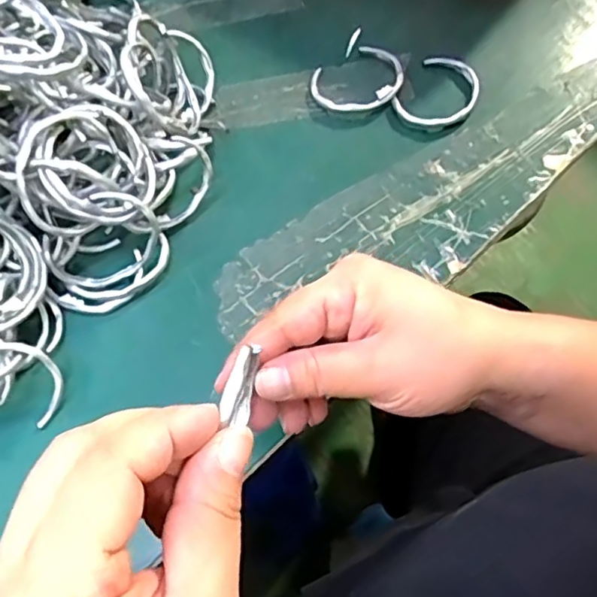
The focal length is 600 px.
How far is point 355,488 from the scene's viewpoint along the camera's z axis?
988 mm

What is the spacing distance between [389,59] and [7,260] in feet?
0.96

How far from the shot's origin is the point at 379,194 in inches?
15.71

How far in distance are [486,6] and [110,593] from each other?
0.48 meters

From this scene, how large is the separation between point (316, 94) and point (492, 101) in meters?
0.13

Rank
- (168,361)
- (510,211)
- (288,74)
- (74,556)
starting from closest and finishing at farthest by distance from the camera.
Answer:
(74,556), (168,361), (510,211), (288,74)

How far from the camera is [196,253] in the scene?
37.9cm

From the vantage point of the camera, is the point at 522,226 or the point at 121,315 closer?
the point at 121,315

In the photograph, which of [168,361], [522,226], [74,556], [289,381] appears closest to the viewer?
[74,556]

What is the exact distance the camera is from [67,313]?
14.21 inches

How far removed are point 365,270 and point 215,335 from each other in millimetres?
137

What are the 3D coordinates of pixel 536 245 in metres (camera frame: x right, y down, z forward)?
(0.470, -0.105, 1.187)

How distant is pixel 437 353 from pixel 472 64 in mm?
292

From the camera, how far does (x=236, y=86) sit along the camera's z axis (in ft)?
1.43

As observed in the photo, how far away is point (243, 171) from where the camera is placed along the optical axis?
40.4 centimetres

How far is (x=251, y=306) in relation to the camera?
0.37 metres

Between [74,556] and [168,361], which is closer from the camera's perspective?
[74,556]

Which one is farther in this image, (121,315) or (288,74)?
(288,74)

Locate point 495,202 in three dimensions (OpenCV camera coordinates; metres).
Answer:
(0.130, -0.063, 0.396)

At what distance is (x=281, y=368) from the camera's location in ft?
0.82

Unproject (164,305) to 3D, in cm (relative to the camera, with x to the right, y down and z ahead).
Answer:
(-8.2, 0.4, 36.6)

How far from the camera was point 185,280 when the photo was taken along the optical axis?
1.220ft

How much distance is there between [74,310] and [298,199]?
157mm
